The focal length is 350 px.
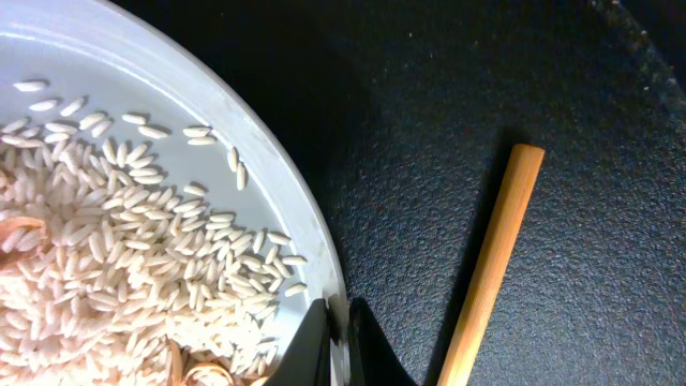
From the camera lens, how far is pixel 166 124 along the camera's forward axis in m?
0.089

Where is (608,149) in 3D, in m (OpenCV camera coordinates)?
(0.076, -0.013, 0.099)

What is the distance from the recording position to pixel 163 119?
3.49 inches

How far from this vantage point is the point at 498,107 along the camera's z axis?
0.313 feet

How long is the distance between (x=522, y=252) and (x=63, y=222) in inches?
4.95

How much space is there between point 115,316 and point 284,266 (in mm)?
44

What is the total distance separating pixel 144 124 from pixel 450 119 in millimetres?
81

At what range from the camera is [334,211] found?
99mm

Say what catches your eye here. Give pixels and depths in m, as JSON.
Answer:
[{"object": "round white plate", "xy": [254, 161], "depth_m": 0.092}, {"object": "wooden chopstick", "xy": [488, 267], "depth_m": 0.100}]

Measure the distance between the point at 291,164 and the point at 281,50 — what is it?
30 mm

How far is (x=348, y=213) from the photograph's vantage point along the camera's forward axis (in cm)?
10.0

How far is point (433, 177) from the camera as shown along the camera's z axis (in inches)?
3.88

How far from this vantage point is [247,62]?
0.296 feet

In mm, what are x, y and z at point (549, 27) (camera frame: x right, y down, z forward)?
(55, -44, 91)

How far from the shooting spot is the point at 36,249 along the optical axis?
8.3 cm
